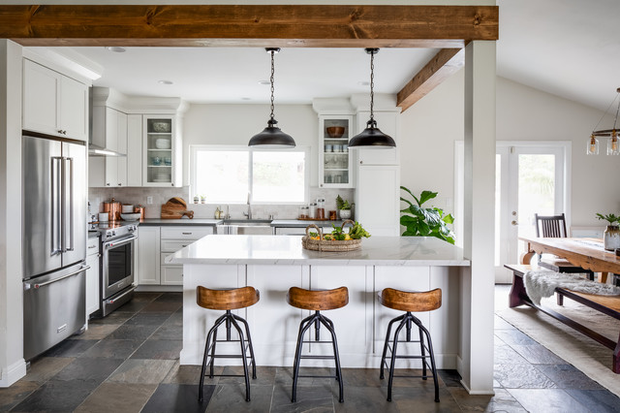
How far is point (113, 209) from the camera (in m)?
5.39
